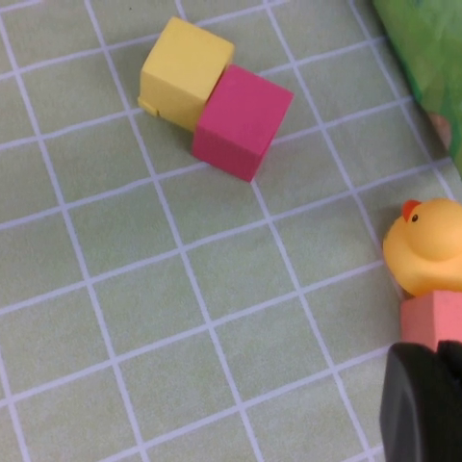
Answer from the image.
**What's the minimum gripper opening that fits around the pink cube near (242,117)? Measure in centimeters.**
3.6

